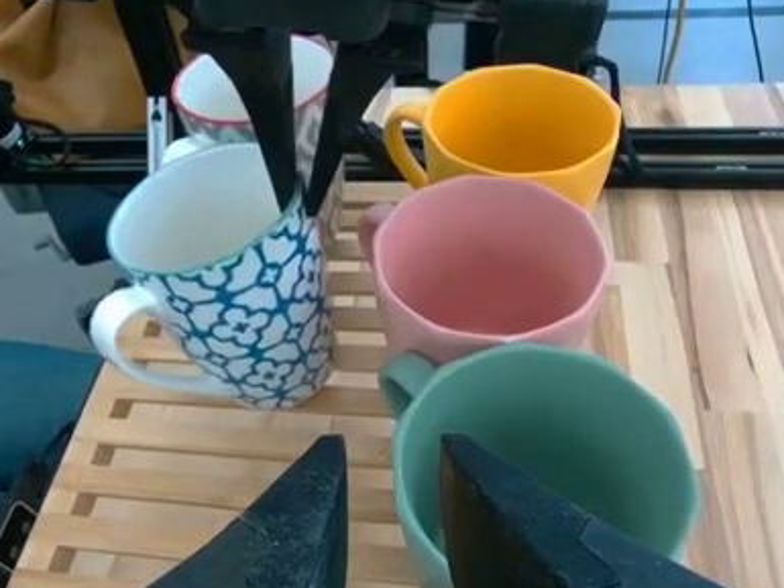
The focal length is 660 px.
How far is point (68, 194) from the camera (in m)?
1.048
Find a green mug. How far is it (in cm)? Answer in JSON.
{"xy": [548, 405], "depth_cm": 23.1}
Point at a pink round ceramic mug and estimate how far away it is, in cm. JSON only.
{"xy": [485, 251], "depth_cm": 29.3}
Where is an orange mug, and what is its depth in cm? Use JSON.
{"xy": [520, 121], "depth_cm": 33.3}
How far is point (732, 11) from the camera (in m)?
2.375
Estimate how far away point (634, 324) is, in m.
0.547
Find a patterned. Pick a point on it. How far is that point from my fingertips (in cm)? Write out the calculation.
Where the fingertips would meet: at (401, 457), depth ≈ 10.9 cm
Patterned: at (245, 318), depth ≈ 26.4 cm
Forward = object depth − fingertip depth = 26.4 − 10.9 = 15.5 cm
Right of the fingertips ≈ -4.7 cm
Down from the fingertips ≈ -2.9 cm
Total distance = √(forward² + right² + down²) = √(15.5² + (-4.7)² + (-2.9)²) = 16.5 cm
